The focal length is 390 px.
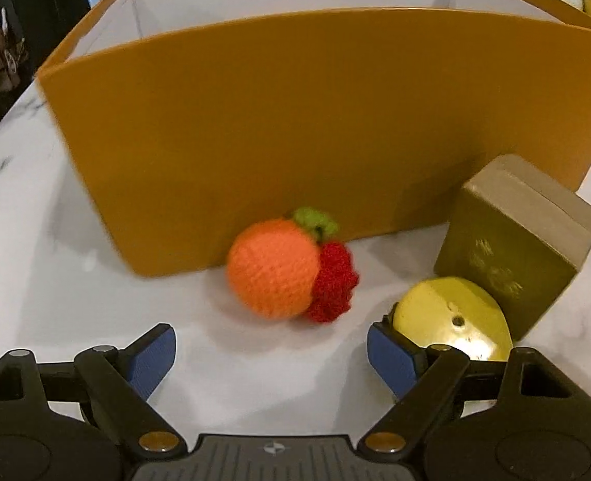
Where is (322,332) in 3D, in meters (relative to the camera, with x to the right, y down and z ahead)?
(0.012, 0.041, 0.167)

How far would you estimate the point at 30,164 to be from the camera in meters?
0.269

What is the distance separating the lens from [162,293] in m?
0.184

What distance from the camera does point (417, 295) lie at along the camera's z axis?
14.2 centimetres

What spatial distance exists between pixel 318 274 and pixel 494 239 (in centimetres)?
7.0

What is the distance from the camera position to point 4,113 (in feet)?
5.814

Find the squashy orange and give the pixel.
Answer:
(273, 277)

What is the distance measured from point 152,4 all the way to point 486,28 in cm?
25.7

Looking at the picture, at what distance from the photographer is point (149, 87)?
0.114 m

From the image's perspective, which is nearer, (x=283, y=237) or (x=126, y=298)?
(x=283, y=237)

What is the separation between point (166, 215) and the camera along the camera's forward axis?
158mm

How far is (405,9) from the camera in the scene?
0.363 feet

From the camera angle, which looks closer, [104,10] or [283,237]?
[283,237]

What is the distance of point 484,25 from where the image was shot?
118 millimetres

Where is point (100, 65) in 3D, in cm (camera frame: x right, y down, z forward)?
(-6.2, -5.6, 10.4)

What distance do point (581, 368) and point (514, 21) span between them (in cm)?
16.0

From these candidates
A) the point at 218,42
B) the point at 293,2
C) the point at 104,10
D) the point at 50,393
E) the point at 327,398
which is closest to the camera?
the point at 50,393

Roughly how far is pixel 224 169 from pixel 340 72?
0.188ft
